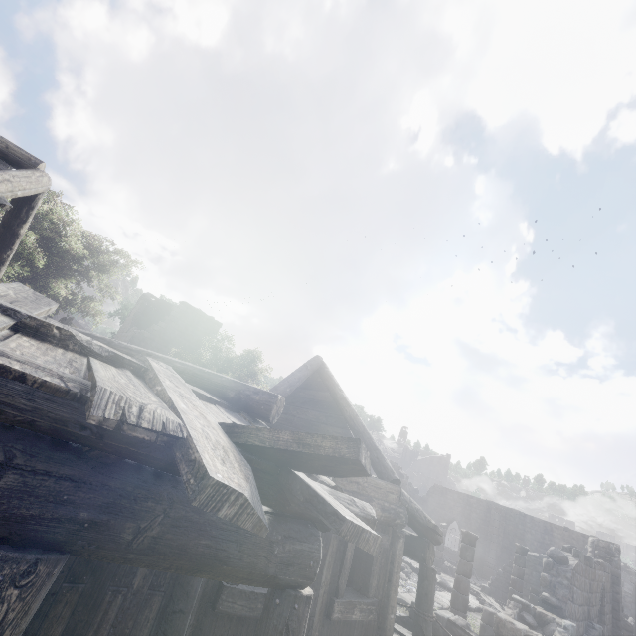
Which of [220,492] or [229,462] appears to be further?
[229,462]

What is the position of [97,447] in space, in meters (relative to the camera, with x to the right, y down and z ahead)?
(-1.29, 0.76, 1.87)

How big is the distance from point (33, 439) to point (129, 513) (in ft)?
2.36

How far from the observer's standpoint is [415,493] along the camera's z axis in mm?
39469

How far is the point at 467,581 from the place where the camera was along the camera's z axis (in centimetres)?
1139

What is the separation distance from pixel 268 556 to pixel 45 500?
1.73 m

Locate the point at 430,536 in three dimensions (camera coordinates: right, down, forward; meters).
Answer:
(2.91, 5.63, 8.21)

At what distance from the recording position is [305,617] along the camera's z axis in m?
2.88

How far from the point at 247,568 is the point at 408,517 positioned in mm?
6609

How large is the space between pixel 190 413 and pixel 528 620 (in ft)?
37.3

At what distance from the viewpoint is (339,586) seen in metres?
5.86

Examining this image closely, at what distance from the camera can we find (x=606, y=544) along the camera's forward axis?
17.7 m

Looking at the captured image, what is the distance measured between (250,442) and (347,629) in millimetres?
6189

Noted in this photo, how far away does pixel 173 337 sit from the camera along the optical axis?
86.6 feet

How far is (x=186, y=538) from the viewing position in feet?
7.28

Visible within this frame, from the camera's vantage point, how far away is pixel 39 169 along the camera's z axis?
22.7 feet

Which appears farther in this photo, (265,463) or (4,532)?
(265,463)

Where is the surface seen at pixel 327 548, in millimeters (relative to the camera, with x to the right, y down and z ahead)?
(175, 4267, 5898)

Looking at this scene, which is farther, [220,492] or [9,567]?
[9,567]

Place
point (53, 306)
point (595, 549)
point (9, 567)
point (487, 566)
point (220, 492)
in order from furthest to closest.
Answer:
1. point (487, 566)
2. point (595, 549)
3. point (53, 306)
4. point (9, 567)
5. point (220, 492)

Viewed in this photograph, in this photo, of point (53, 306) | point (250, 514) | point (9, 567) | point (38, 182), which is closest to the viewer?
point (250, 514)

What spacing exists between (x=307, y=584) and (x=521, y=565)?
1901 cm

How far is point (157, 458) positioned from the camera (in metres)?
2.03
